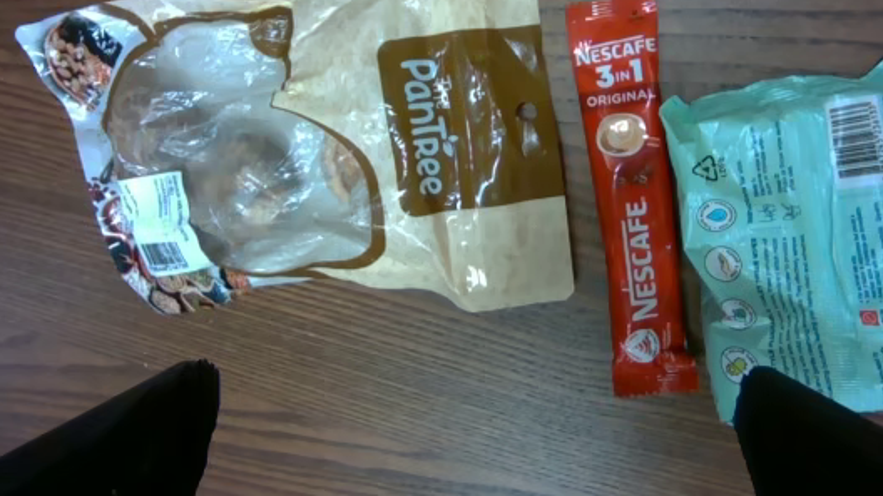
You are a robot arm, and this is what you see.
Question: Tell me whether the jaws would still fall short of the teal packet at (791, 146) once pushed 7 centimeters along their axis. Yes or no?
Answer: yes

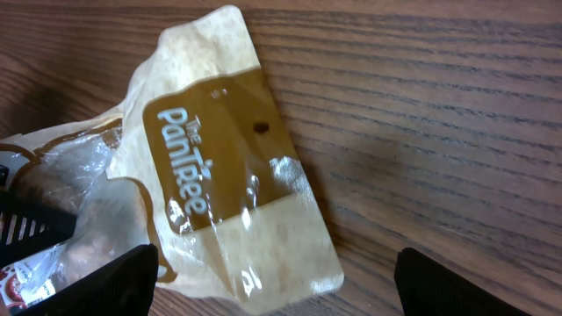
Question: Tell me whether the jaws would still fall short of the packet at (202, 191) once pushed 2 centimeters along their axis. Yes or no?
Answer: yes

